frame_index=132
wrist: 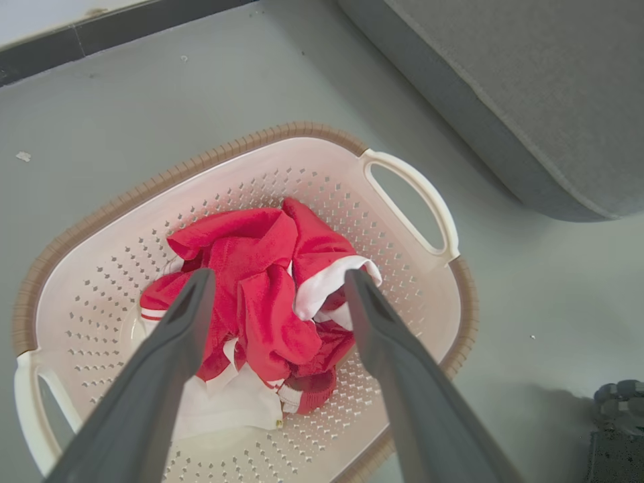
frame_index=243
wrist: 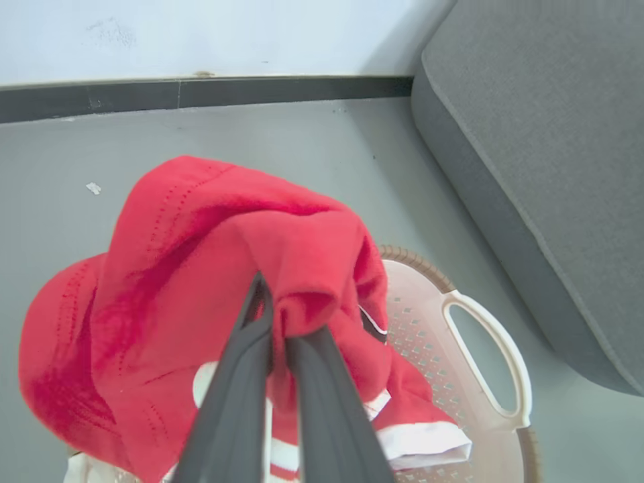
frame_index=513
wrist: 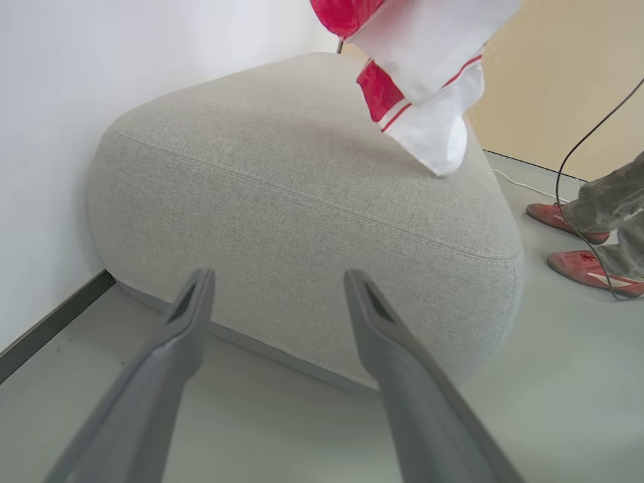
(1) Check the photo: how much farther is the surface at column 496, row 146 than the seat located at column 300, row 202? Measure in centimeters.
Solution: 134.8
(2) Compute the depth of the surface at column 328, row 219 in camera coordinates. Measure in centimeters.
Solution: 33.7
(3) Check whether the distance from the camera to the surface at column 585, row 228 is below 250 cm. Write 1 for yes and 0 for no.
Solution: 1
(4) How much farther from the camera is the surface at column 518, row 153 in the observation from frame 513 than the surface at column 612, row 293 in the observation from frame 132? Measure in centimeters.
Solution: 111.7
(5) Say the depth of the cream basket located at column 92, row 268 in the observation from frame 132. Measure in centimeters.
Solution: 21.9
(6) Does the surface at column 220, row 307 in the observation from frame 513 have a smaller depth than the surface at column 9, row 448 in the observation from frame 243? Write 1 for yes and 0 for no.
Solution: 0
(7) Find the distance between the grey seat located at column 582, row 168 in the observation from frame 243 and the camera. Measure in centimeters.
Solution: 36.9
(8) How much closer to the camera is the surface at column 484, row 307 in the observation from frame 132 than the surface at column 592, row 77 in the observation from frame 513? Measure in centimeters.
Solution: 96.6
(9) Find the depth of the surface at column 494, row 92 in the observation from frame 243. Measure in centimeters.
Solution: 41.7
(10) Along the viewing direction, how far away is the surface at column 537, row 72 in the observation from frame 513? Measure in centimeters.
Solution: 147.5
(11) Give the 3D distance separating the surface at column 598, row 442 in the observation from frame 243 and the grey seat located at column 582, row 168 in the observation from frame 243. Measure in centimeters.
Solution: 35.8
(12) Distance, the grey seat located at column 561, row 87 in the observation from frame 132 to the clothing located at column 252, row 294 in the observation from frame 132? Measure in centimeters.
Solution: 37.2
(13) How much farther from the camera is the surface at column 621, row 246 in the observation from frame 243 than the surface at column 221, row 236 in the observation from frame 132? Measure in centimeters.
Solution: 8.6
